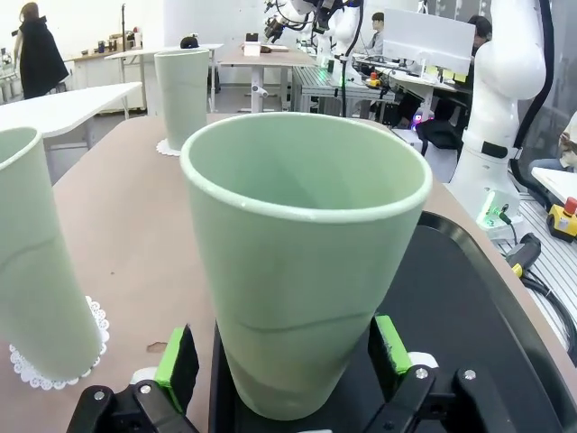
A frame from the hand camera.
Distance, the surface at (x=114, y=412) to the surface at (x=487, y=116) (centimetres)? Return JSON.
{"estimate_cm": 68.3}
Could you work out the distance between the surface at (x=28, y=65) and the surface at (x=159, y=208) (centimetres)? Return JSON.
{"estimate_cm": 364.2}
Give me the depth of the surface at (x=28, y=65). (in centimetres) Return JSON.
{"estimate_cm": 236.6}
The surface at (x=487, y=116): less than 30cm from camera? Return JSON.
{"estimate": false}
